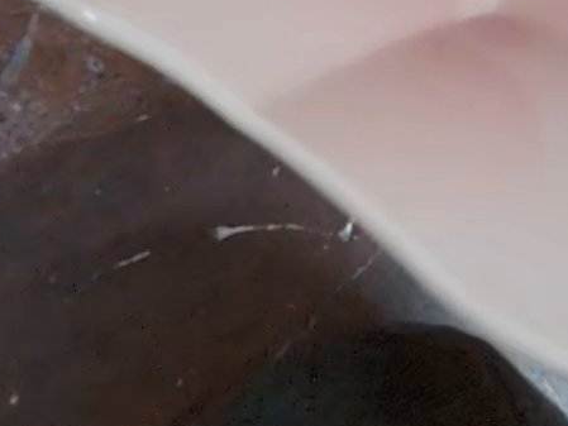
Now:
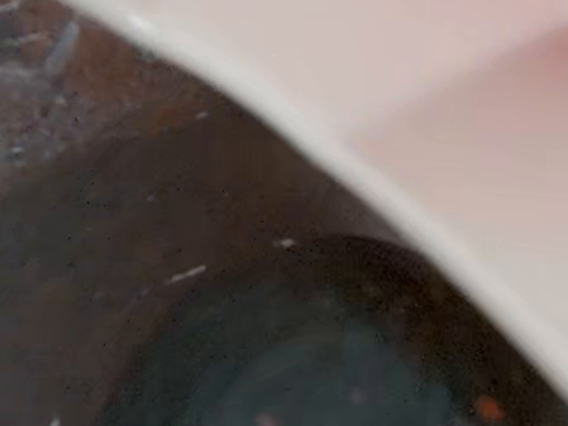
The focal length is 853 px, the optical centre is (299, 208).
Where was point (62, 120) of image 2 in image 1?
[18, 124]
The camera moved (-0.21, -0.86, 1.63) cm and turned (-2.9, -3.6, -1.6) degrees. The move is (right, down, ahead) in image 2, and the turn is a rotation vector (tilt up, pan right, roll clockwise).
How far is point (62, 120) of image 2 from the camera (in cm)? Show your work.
In image 1: (18, 124)
Lens distortion: small, but non-square pixels can throw off triangulation
Depth ≈ 11.7 cm
